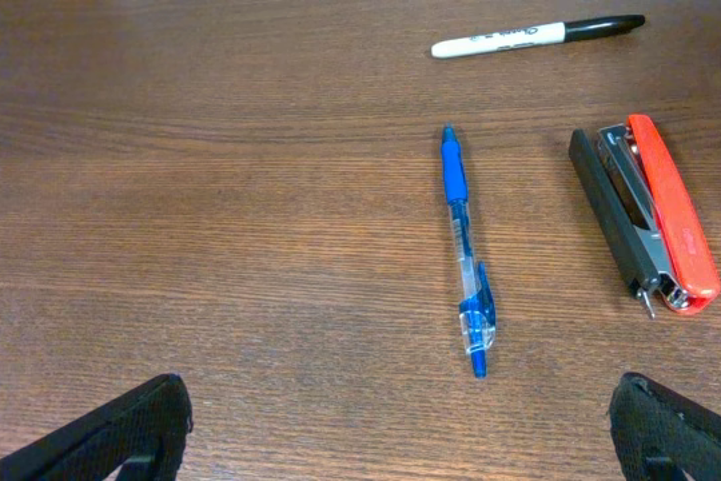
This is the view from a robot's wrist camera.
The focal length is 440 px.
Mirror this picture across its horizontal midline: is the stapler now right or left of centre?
right
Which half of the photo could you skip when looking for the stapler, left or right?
left
